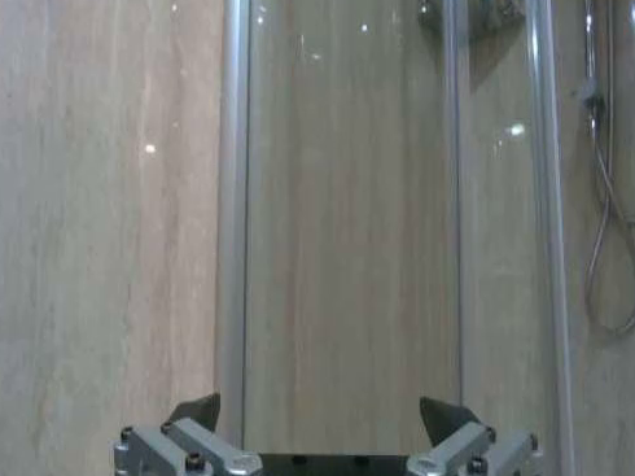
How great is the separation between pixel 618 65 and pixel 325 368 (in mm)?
1010

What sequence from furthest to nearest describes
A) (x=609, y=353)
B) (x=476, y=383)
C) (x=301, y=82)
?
(x=609, y=353), (x=301, y=82), (x=476, y=383)

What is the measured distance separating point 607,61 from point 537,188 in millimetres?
880

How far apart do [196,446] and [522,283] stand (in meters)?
0.374

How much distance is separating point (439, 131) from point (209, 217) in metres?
0.378

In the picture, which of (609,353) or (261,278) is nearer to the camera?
(261,278)

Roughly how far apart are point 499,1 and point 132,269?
514 mm

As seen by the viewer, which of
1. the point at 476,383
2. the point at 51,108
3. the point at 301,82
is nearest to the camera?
the point at 476,383

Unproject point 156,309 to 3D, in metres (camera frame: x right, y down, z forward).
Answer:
(-0.237, 0.078, 0.604)

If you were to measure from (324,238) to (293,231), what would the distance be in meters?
0.060

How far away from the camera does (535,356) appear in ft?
1.345

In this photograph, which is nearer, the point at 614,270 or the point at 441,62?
the point at 441,62

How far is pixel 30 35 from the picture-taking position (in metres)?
0.511

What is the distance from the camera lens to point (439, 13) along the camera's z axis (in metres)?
0.484

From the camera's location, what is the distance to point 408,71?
0.504m

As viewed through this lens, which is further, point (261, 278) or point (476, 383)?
point (261, 278)

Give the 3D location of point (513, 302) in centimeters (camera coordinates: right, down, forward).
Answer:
(19.3, 4.8, 42.4)

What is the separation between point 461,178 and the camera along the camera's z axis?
0.451 meters

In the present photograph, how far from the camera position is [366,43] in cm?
55.3

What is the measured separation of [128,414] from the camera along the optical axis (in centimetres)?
56.4

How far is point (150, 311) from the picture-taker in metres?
0.599

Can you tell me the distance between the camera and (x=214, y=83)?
0.703 metres

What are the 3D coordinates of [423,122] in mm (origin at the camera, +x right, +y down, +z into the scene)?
(117, -97, 486)
